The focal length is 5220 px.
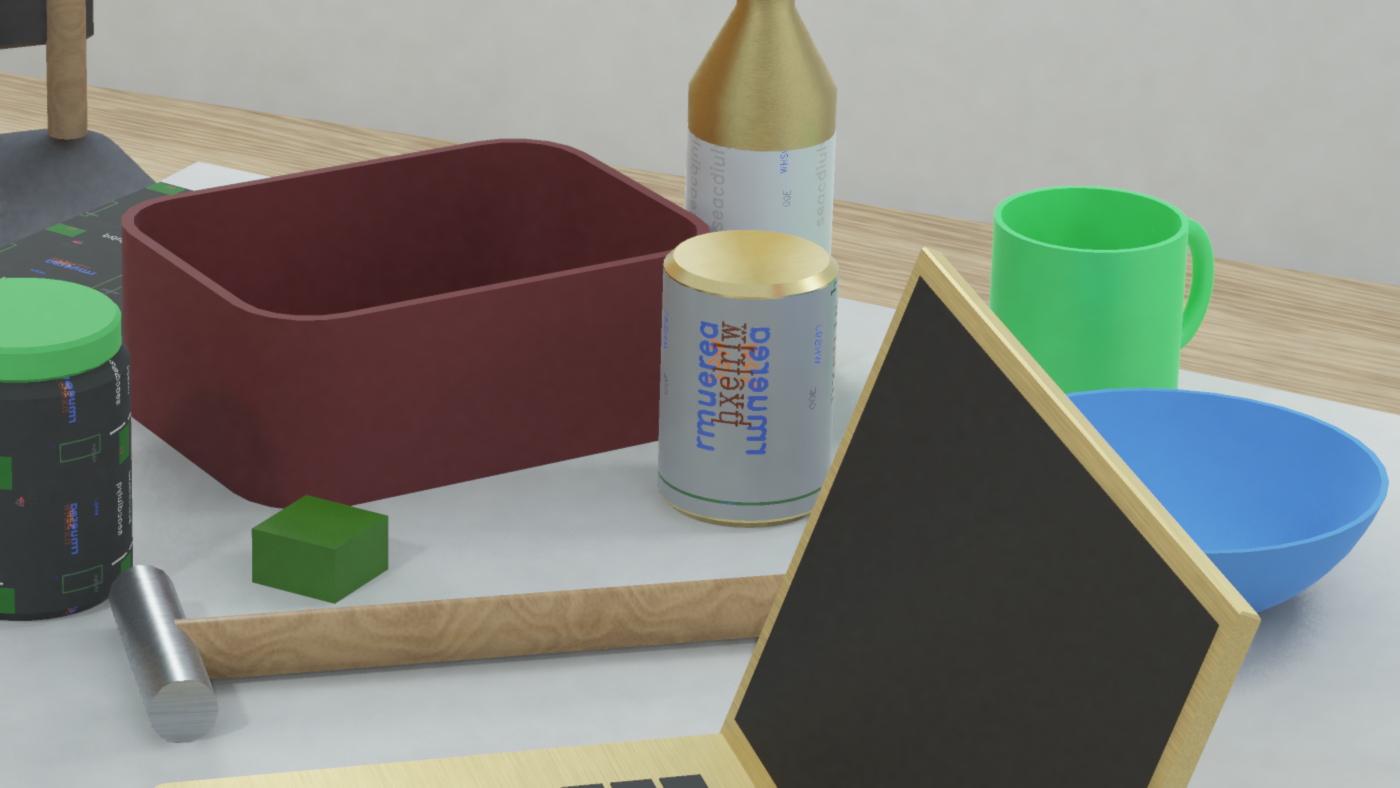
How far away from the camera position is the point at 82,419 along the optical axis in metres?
2.070

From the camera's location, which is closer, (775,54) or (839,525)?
(839,525)

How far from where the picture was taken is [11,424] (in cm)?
205.9

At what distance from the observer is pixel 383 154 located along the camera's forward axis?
5021 mm

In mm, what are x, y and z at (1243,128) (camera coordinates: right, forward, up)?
(497, 4767, 243)

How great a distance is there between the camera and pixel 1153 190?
4.820 m

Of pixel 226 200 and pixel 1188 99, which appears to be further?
pixel 1188 99

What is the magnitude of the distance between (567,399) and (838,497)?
33.1 centimetres

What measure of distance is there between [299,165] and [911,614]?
3.170 m

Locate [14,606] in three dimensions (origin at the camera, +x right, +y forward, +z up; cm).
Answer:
(-27.4, 208.9, -8.5)

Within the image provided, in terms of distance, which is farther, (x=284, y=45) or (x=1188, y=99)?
(x=284, y=45)

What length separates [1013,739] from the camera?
5.779 feet

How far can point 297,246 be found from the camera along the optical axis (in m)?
2.355

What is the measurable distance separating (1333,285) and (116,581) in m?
2.803

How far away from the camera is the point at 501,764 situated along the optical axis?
196.2 centimetres

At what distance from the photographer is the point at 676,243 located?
7.608 ft

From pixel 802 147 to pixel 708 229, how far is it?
58 mm
